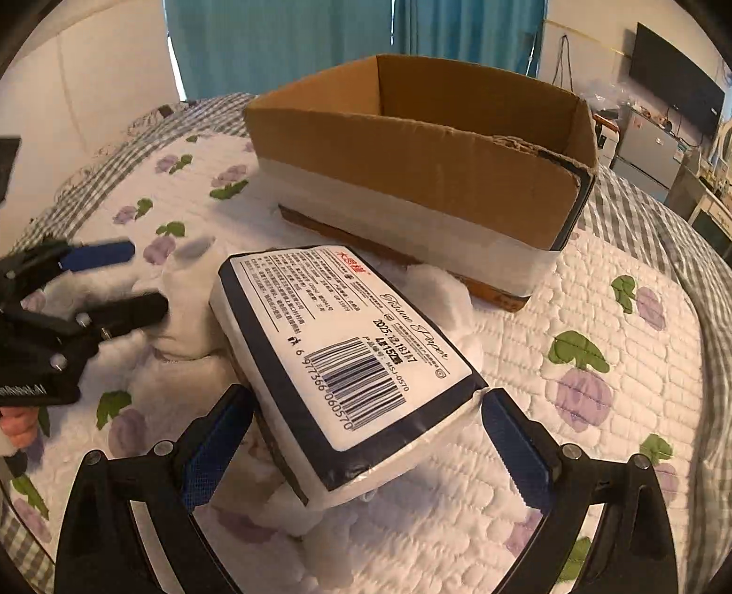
> How far from the camera would you say point [144, 266] is, in centimeters? Just the number.
22.3
> Okay, the tissue pack at [340, 348] versus point [491, 471]: which one's closer to the camera?
tissue pack at [340, 348]
> From the camera, how far is the cardboard box at [416, 179], in centimeters? Just the number.
13.0
> is the camera less than 7 centimeters away from the floral quilt at [603, 348]
no
> From the camera, how far is point [385, 85], in centimeters? Just the number.
25.5
> What distance is point [180, 298] from the camera at, in centimeters? Just the number.
14.0
> Between the floral quilt at [603, 348] and the tissue pack at [340, 348], what's the distance, in centimeters? Just the number.
18.1
